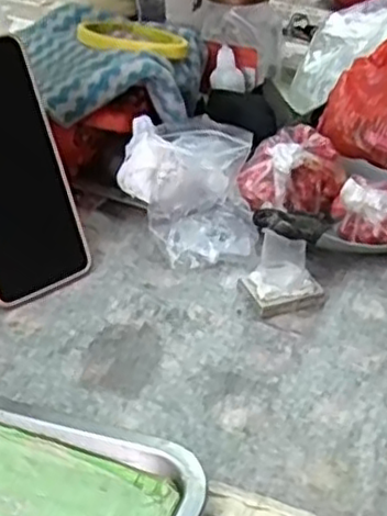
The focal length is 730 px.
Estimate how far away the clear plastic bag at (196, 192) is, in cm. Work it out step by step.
Opposite edges: (194, 118), (194, 269)
Actual span: about 11.6 cm
Span in pixels = 269 - 118 = 151 px
Depth = focal length * actual span / span in pixels = 730 * 11.6 / 151 = 56.1 cm
